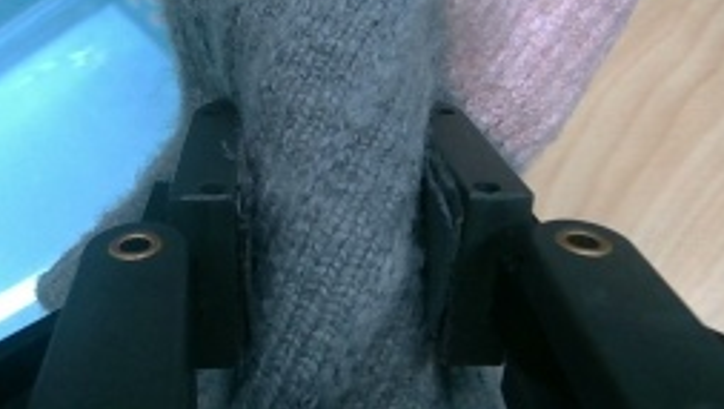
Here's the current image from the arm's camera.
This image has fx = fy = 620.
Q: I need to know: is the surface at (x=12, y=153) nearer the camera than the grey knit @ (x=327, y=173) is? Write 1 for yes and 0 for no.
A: 0
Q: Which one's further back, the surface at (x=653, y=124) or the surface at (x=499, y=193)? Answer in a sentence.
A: In terms of distance to the camera, between the surface at (x=653, y=124) and the surface at (x=499, y=193) the larger belongs to the surface at (x=653, y=124).
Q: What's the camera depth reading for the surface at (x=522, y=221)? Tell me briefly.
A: The depth of the surface at (x=522, y=221) is 0.082 m.
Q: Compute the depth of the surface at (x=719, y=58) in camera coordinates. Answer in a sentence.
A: Relative to the camera, the surface at (x=719, y=58) sits at a depth of 0.321 m.
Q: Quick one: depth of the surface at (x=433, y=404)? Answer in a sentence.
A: The z-distance from the camera to the surface at (x=433, y=404) is 0.090 m.
